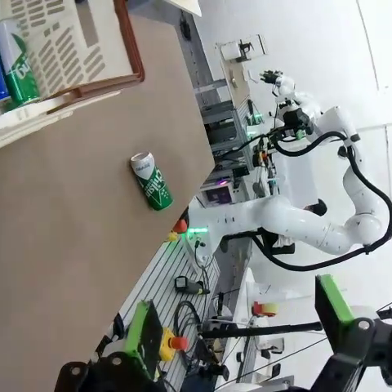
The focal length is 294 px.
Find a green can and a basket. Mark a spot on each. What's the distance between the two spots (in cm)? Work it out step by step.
Green can: at (152, 182), depth ≈ 63.9 cm
Basket: at (126, 50), depth ≈ 29.3 cm
Difference in the image plane ≈ 13.0 cm
Depth difference = 63.9 − 29.3 = 34.6 cm
Straight-line distance = √(difference in the image plane² + depth difference²) = √(13.0² + 34.6²) = 37.0 cm
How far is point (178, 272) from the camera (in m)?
1.08
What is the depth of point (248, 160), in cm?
330.6
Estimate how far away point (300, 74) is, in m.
3.90
